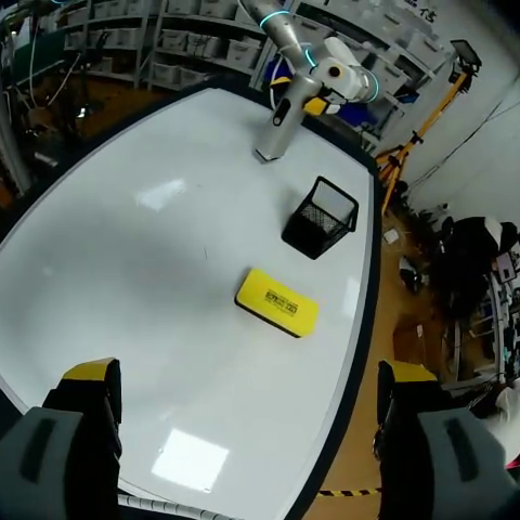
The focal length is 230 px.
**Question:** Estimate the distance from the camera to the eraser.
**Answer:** Estimated at 0.286 m.

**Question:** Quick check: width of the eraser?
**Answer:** About 0.052 m.

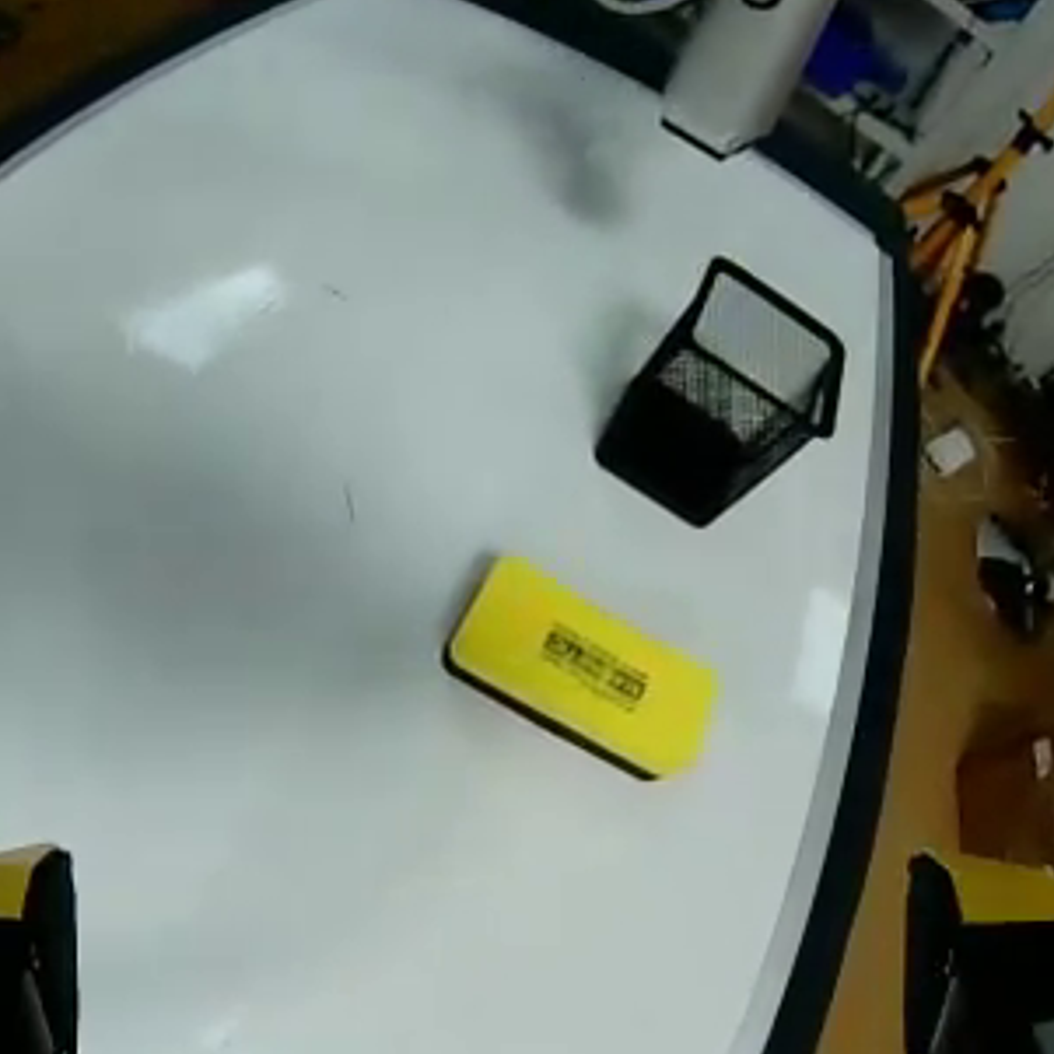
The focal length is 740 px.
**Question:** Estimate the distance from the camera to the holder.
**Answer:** Estimated at 0.302 m.

